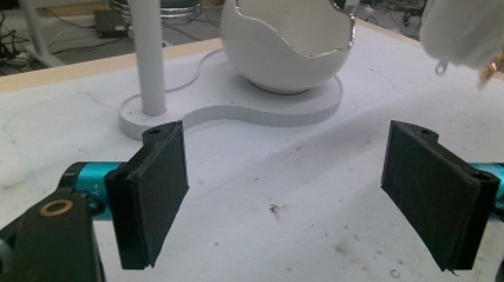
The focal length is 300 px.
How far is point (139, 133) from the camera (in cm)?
24.6
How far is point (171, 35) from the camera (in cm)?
204.7
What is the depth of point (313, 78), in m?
0.29
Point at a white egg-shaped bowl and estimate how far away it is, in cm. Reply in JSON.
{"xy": [284, 40], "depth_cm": 25.2}
